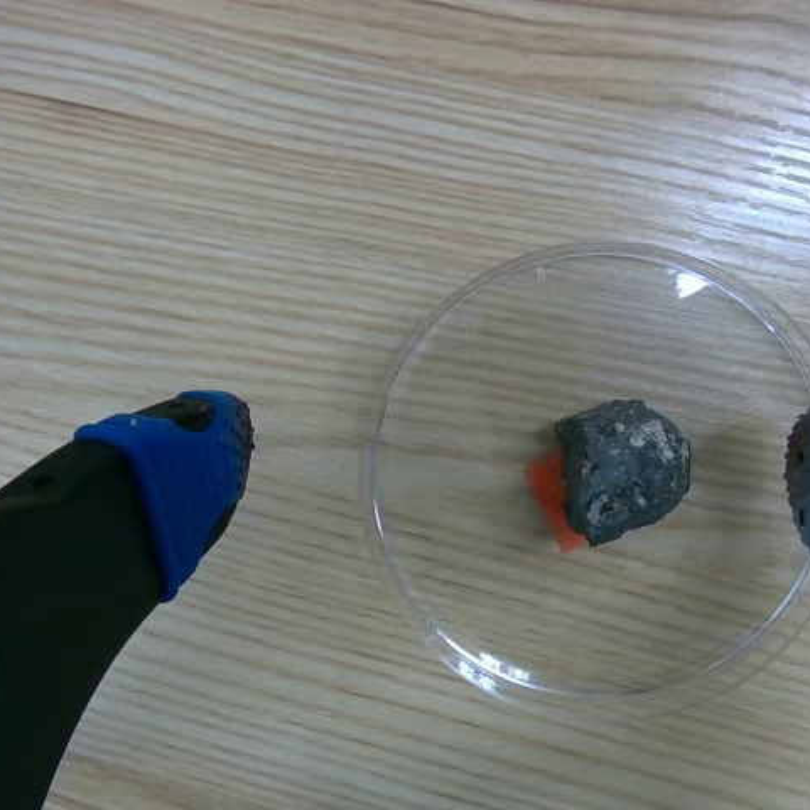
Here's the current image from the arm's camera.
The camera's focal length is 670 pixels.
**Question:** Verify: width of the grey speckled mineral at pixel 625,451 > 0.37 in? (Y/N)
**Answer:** Y

